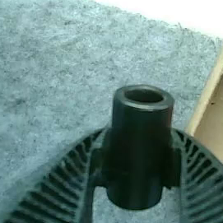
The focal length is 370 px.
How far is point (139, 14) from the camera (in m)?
0.265
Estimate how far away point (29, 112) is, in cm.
21.7
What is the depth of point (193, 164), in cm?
10.7
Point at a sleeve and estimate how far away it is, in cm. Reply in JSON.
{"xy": [141, 112], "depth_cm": 11.1}
